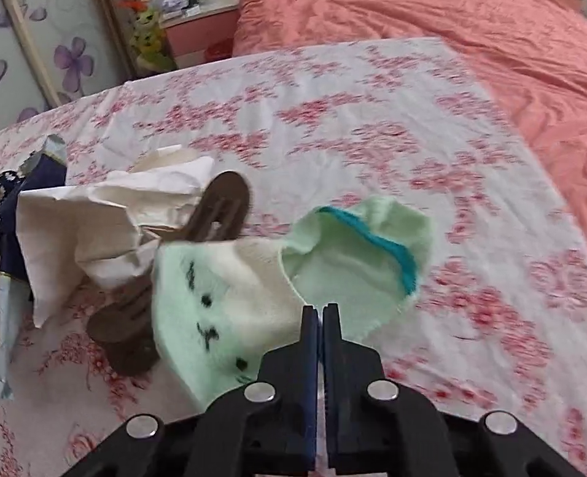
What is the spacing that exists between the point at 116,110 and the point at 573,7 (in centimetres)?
237.8

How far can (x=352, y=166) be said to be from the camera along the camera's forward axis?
201 mm

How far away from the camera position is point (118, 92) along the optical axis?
0.335m

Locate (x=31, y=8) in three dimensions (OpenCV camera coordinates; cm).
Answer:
(-112.6, -93.5, 107.7)

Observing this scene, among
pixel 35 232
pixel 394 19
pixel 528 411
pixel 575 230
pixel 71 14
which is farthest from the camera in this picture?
pixel 71 14

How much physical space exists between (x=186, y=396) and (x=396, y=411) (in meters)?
0.092

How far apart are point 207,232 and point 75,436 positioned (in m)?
0.110

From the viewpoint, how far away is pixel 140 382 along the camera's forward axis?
0.138 metres

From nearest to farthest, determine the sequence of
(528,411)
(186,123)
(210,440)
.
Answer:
1. (210,440)
2. (528,411)
3. (186,123)

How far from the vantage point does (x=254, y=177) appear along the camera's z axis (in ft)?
0.682

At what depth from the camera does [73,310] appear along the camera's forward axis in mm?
167

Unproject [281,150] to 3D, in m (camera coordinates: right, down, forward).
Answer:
(-0.007, -0.052, 0.220)

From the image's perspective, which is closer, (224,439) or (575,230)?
(224,439)

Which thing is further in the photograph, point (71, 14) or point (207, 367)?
point (71, 14)

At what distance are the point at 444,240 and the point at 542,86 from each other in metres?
0.810

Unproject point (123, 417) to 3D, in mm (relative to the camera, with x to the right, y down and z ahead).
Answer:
(-69, 71, 128)

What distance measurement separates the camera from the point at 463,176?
0.183 metres

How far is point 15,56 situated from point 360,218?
161.7cm

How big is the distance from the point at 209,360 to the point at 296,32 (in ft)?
3.725

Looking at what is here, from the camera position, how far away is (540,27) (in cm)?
93.9

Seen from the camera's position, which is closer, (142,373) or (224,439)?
(224,439)

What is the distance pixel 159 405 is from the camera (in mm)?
131

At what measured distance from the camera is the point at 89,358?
0.148 m
